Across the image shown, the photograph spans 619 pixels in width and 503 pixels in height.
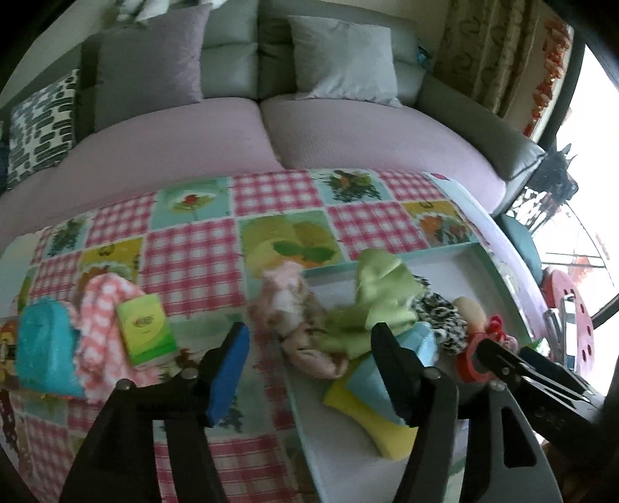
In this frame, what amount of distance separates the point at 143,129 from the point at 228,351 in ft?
2.20

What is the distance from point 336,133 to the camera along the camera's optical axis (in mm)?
484

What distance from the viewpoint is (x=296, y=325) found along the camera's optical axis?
0.17m

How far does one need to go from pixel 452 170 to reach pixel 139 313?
0.70 metres

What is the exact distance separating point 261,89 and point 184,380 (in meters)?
0.94

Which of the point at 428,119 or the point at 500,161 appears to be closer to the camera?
the point at 500,161

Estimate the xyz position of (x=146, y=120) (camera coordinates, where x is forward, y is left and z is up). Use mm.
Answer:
(475, 476, 427)

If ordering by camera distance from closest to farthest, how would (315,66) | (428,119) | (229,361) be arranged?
(229,361) → (315,66) → (428,119)

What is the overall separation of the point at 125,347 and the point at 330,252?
24.3 centimetres

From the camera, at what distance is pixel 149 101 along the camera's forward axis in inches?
18.77

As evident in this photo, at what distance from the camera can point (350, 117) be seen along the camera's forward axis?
55.2 cm

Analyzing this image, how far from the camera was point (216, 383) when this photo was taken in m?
0.07

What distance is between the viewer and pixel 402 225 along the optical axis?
32.0 cm

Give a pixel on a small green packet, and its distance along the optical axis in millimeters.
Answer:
(145, 329), 169 millimeters

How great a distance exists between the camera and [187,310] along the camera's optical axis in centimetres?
21.6

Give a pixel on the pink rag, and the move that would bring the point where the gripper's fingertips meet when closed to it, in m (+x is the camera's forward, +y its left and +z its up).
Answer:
[294,309], offset (0.043, 0.010, 0.003)

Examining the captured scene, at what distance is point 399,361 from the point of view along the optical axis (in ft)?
0.27

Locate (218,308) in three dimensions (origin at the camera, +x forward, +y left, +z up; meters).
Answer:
(0.223, 0.090, -0.042)

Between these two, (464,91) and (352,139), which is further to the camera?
(464,91)
